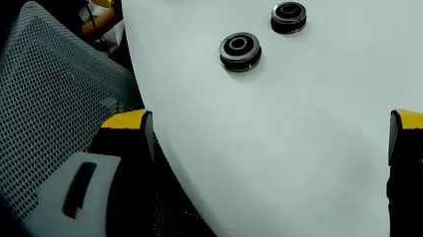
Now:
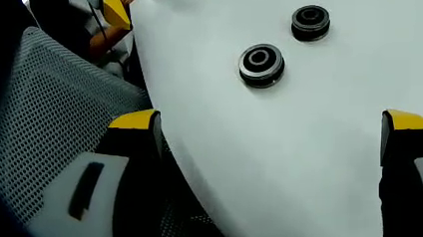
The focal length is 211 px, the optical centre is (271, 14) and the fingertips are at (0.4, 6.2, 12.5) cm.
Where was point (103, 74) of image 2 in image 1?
[93, 51]
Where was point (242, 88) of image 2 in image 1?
[221, 70]
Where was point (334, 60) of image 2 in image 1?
[311, 52]
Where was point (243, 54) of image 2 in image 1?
[224, 40]
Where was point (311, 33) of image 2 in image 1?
[289, 26]
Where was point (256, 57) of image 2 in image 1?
[236, 43]
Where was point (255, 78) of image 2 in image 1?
[233, 61]
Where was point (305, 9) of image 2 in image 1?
[284, 5]
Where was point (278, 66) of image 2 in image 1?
[254, 52]
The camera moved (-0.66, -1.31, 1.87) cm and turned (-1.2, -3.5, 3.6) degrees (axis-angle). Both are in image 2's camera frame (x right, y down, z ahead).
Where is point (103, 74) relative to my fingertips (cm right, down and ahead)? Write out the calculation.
In image 1: (93, 51)
Lens distortion: too large to triangulate
Estimated depth ≈ 16.9 cm
Right of the camera ≈ -18.4 cm
Down from the camera ≈ 6.5 cm
Offset = (right, down, depth) − fingertips = (-18.4, 6.5, 16.9) − (0.4, 6.2, 12.5) = (-18.8, 0.3, 4.4) cm
Between the fingers? no
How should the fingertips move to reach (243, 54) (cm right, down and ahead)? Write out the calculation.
In image 1: (224, 40)
Lens distortion: small
With the camera's turn undone = (224, 40) rotated by (1.2, 3.5, -3.6) degrees = (239, 38)
Disparity in y = 38 − 54 = -16 px
Pixels from centre = 38 − 14 = 24 px
Depth = (focal length × move down − pixels from centre × move ahead) / disparity = (211 × (-1.31) − 24 × 1.87) / (-16) = (-276.41 − 44.88) / (-16) = -321.29 / (-16) = 20.1 cm
Right of the camera = (x − centre x) × depth / focal length = (243 − 271) × 20.1 / 211 = -2.7 cm
Down from the camera = (y − centre y) × depth / focal length = (54 − 14) × 20.1 / 211 = 3.8 cm
Offset = (right, down, depth) − fingertips = (-2.7, 3.8, 20.1) − (0.4, 6.2, 12.5) = (-3.1, -2.4, 7.6) cm
Between the fingers? no
